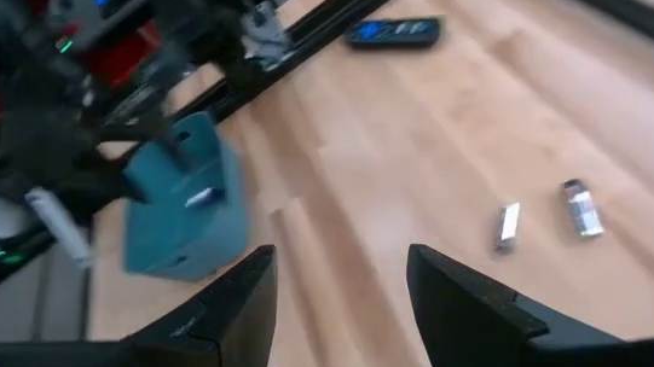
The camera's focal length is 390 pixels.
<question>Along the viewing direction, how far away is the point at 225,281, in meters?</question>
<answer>Close to 0.079 meters.</answer>
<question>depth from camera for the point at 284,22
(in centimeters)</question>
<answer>Depth: 67.8 centimeters.</answer>
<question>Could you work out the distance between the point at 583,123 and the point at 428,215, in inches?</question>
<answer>They're about 6.3 inches apart.</answer>
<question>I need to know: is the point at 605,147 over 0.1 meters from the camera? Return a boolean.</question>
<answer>true</answer>
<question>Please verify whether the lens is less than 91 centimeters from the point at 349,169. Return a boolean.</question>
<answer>true</answer>
